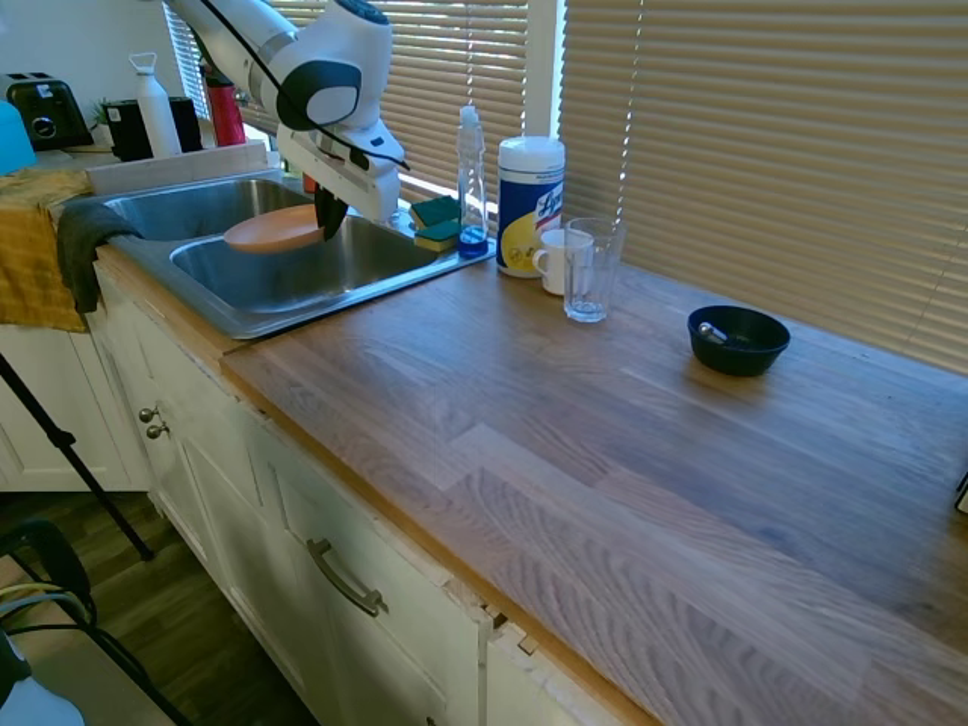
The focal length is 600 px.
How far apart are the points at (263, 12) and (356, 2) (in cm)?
10.1
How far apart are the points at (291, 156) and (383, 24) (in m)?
0.26
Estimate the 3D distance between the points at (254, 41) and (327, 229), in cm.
30.2
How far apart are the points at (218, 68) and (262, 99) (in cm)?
8.1
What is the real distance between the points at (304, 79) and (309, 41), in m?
0.04
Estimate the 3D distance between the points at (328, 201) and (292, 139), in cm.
9.5
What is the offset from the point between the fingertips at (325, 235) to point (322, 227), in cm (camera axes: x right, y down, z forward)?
0.1, -0.7, -2.1
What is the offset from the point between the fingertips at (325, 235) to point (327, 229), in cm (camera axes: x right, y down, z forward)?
0.9, -0.4, -2.5
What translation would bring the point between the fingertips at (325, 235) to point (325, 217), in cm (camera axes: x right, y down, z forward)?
1.0, -1.9, -3.8
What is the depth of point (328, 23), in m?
0.65
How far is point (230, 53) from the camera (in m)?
0.65
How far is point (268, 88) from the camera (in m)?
0.64
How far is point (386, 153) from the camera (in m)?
0.78
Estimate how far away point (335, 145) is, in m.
0.76
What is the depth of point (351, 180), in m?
0.81
